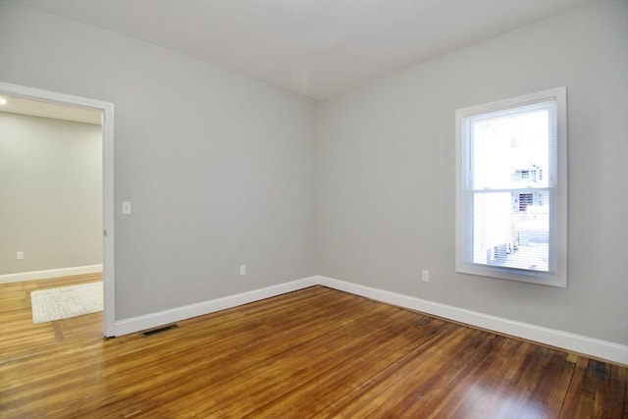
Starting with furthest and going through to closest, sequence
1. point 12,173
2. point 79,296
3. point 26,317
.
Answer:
point 12,173
point 79,296
point 26,317

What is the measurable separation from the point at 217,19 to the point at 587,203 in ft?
11.7

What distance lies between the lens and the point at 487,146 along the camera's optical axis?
3.07 metres

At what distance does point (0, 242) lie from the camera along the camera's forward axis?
15.6 ft

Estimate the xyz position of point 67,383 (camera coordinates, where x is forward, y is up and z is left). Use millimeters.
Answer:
(2123, -1232, 1751)

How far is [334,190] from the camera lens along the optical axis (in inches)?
181

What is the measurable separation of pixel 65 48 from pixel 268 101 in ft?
7.13

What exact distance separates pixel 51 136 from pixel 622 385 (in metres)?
7.84

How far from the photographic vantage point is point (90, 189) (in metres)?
5.58

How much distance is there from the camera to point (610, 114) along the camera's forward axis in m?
2.40

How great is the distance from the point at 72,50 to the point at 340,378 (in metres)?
3.61

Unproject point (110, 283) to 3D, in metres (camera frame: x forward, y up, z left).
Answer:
(2.88, -0.71, 1.96)

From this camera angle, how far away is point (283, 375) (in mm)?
2238

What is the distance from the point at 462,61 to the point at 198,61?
2937 millimetres

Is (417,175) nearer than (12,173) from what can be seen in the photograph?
Yes

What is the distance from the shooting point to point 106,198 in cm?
286

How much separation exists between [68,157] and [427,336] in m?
6.43

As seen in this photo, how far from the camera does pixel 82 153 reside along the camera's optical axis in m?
5.52

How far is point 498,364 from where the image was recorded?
2.39 meters

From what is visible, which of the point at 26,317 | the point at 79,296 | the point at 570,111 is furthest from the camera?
the point at 79,296

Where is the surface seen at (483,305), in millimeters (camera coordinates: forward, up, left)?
(3088, -992, -1746)

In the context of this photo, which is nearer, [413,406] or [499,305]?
[413,406]

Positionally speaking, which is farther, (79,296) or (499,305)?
(79,296)
